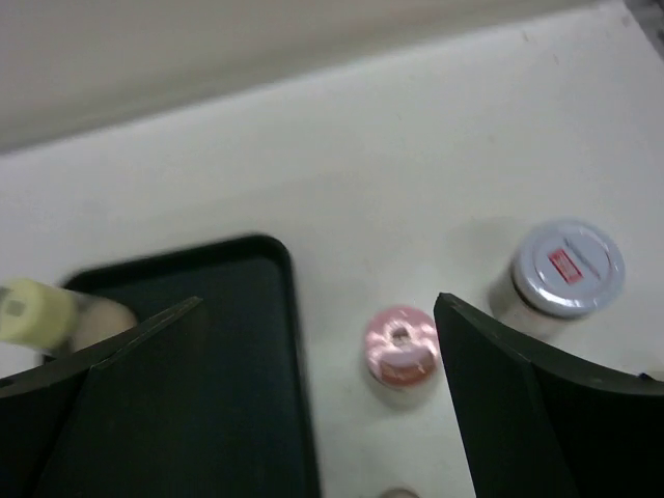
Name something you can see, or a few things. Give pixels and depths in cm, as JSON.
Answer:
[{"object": "pink-capped bottle", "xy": [402, 344], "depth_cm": 23.6}, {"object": "silver-capped jar", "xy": [564, 267], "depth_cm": 24.9}]

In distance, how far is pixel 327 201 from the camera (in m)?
0.403

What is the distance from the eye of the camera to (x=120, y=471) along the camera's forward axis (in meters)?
0.089

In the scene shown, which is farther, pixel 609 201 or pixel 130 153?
pixel 130 153

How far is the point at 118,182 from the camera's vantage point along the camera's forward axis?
0.454 m

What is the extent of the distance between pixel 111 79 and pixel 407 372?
450mm

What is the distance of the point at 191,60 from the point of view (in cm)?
44.7

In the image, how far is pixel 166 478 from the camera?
114 mm

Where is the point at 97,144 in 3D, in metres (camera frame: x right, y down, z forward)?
(-0.283, -0.129, 0.483)

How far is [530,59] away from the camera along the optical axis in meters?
0.429

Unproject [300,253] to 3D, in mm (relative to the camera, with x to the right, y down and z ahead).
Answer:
(-32, 1, 386)

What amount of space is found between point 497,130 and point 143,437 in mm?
406

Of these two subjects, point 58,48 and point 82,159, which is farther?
point 82,159

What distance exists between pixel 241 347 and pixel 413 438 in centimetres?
16.2

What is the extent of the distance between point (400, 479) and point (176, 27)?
0.462 metres

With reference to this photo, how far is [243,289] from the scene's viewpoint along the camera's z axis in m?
0.381

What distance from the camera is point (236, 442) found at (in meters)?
0.332

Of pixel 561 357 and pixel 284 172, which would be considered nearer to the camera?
pixel 561 357
